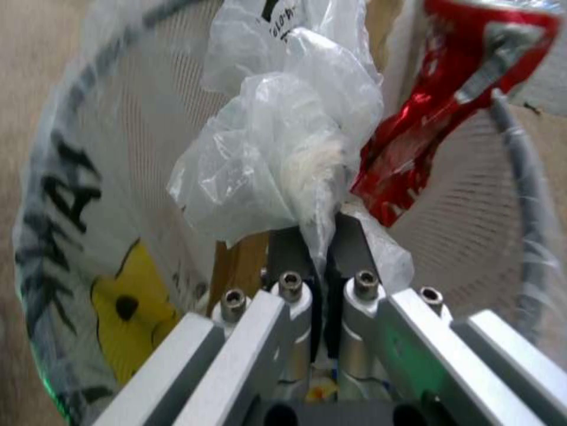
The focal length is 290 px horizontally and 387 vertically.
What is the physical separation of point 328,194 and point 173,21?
0.421ft

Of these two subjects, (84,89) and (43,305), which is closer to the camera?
(43,305)

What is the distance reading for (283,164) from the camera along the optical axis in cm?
11.3

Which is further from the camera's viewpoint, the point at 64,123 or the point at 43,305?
the point at 64,123

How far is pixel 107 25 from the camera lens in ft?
0.50

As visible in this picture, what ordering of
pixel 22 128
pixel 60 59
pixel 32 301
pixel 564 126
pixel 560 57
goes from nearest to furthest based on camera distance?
pixel 32 301 < pixel 22 128 < pixel 60 59 < pixel 564 126 < pixel 560 57

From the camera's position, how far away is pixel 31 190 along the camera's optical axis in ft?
0.38

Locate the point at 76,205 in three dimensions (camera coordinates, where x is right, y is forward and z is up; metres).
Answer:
(-0.098, 0.133, 0.003)

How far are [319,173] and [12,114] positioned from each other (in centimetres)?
56.4

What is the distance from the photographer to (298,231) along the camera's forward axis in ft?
0.38

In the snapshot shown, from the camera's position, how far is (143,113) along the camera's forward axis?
17.2cm

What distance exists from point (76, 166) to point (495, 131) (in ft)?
0.67

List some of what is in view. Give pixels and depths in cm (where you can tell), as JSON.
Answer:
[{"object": "crumpled clear plastic wrapper", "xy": [277, 147]}, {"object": "can", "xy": [449, 88], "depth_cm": 13.5}]

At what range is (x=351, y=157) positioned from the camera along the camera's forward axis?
0.12 meters

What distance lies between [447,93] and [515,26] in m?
0.03

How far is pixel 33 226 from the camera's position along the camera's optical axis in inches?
4.45

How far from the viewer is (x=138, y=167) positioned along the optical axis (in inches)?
6.83

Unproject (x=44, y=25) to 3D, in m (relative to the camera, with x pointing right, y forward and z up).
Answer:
(-0.459, 0.542, 0.271)
